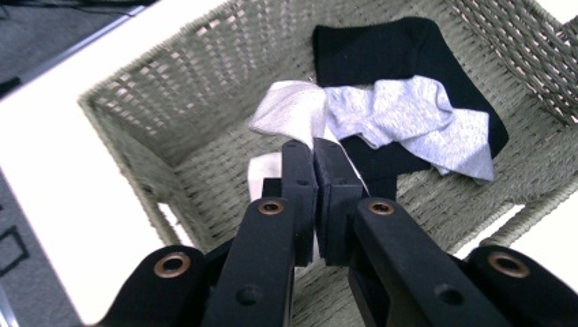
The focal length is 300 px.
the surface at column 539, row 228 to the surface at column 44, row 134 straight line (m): 0.55
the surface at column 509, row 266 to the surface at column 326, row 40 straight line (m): 0.32
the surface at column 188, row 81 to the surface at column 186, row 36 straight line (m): 0.05
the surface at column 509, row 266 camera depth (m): 0.06
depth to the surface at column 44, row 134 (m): 0.34
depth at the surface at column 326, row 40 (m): 0.33
